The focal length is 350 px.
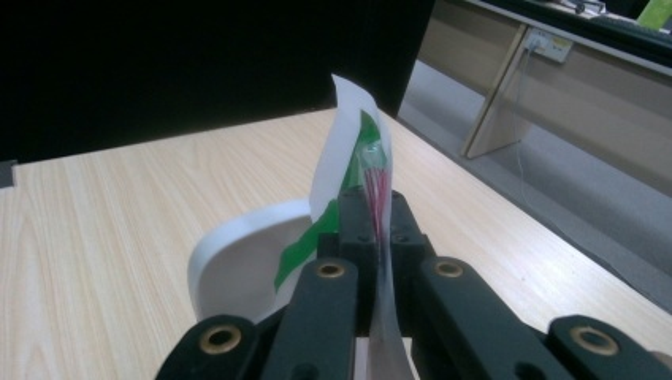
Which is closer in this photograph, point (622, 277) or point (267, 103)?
point (267, 103)

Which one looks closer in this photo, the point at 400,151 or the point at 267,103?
the point at 400,151

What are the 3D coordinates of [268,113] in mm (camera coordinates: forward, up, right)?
(936, 209, -182)

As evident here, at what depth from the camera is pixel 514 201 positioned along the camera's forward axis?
1.71m

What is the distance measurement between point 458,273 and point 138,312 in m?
0.30

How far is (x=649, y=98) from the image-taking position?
124.5 cm

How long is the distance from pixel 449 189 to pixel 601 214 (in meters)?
1.74

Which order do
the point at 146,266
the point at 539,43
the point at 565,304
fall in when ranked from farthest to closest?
the point at 539,43, the point at 565,304, the point at 146,266

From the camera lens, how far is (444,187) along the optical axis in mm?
495

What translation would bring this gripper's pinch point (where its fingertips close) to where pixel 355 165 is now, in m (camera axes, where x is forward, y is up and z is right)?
(0.007, 0.015, -0.002)

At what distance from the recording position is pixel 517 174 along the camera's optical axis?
1896 mm

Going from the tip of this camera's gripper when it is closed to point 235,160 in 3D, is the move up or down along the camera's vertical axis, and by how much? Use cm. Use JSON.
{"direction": "up", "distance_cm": 4.6}

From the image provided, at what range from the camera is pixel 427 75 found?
2.76m

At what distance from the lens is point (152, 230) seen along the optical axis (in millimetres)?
348

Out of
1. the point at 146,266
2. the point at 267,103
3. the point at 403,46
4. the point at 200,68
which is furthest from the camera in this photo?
the point at 403,46

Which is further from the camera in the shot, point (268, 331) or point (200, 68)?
point (200, 68)

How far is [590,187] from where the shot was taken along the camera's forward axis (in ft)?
6.33

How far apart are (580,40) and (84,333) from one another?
1545 mm

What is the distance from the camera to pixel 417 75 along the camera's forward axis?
107.56 inches

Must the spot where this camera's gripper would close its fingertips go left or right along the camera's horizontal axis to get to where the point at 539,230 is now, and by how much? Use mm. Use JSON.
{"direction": "right", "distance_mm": 263}

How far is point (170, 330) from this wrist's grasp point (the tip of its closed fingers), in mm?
241

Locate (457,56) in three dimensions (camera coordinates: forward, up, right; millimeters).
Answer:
(1733, 677, 613)

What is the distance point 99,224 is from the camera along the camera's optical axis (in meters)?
0.34

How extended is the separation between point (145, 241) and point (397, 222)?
32.3cm

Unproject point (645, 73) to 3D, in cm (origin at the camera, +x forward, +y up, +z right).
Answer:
(122.7, 41.8, 111.0)

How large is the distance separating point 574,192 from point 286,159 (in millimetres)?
1950

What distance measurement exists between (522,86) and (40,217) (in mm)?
1747
